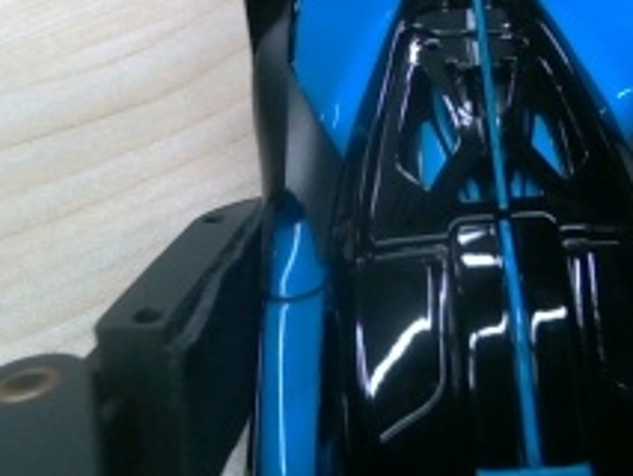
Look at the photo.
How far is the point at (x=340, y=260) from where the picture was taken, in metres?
0.082
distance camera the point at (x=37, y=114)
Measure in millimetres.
132
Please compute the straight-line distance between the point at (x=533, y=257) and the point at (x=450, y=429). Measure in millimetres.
22
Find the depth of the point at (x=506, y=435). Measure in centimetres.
7.1
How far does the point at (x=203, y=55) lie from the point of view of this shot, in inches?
5.2
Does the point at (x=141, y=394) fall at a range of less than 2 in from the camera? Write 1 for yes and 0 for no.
0
